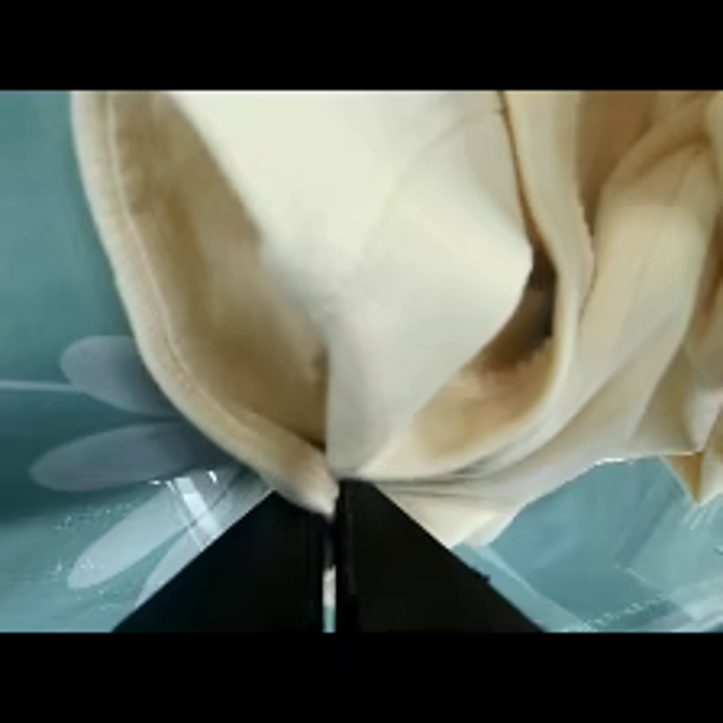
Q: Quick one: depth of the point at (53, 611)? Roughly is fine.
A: The point at (53, 611) appears at a camera distance of 15 cm.
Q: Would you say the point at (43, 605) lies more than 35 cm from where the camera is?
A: No
